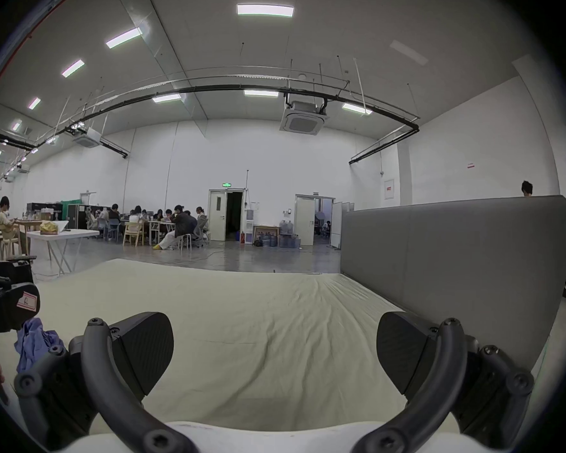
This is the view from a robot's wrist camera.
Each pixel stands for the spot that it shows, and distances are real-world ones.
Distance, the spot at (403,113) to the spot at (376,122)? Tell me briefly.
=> 4.9 feet or so.
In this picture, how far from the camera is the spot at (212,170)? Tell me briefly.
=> Estimated at 22.9 feet.
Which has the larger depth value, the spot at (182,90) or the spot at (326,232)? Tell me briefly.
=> I'd go with the spot at (326,232).
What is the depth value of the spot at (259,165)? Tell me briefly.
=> The camera is 23.9 feet from the spot at (259,165).
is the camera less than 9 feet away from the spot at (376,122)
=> No
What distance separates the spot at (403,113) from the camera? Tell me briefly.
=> The spot at (403,113) sits about 16.2 feet away.
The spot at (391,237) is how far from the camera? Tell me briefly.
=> I'd estimate 2.8 feet.
